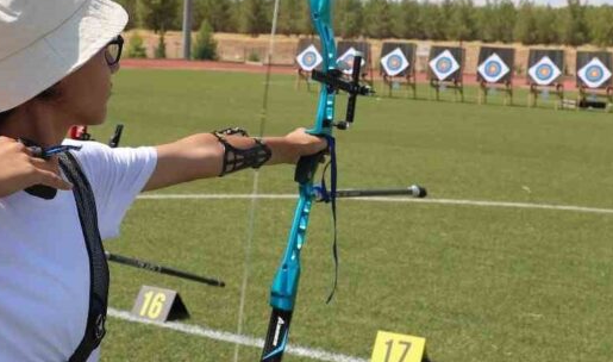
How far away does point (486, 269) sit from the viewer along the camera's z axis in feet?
17.9

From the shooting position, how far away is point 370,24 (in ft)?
216

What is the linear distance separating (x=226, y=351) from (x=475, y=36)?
6288 cm

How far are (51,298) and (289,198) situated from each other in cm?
658

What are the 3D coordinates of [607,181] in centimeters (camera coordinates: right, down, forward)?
(316, 1, 939)

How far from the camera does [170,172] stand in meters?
1.80

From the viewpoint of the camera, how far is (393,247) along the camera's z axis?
5956mm

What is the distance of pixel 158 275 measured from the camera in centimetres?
507

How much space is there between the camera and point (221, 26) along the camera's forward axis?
65.7m

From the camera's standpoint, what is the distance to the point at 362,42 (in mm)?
30052

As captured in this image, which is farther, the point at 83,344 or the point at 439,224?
the point at 439,224

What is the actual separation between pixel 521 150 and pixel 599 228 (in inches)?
205

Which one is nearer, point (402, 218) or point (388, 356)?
point (388, 356)

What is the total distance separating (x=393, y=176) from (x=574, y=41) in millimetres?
56159

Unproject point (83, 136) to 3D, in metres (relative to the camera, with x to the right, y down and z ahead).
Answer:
(-0.79, -0.16, 3.25)

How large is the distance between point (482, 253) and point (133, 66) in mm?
32321

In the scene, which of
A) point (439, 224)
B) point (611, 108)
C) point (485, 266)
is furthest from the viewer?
point (611, 108)

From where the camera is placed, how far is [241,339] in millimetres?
4216

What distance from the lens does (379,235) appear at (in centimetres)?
631

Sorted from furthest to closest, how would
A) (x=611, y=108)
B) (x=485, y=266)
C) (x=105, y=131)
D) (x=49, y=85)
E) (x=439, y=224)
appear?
(x=611, y=108), (x=105, y=131), (x=439, y=224), (x=485, y=266), (x=49, y=85)

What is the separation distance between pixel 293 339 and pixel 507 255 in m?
2.25

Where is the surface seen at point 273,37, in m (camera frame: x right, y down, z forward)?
(-0.07, -0.30, 1.88)

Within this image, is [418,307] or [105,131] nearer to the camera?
[418,307]
